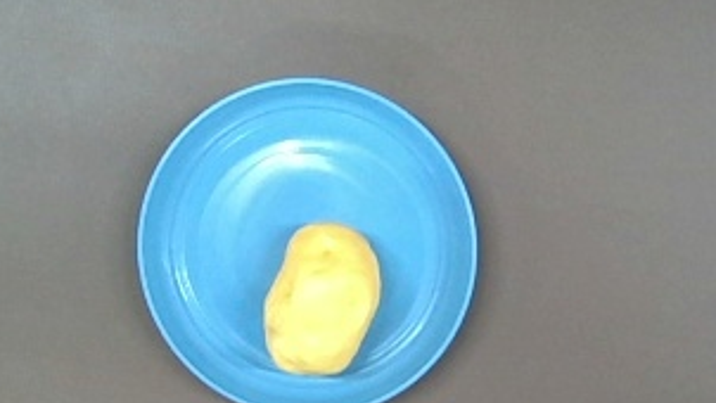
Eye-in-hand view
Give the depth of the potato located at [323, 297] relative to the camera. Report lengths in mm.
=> 511 millimeters
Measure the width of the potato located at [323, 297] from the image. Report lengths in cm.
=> 6.0 centimeters
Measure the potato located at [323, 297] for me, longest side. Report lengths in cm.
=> 8.9 centimeters
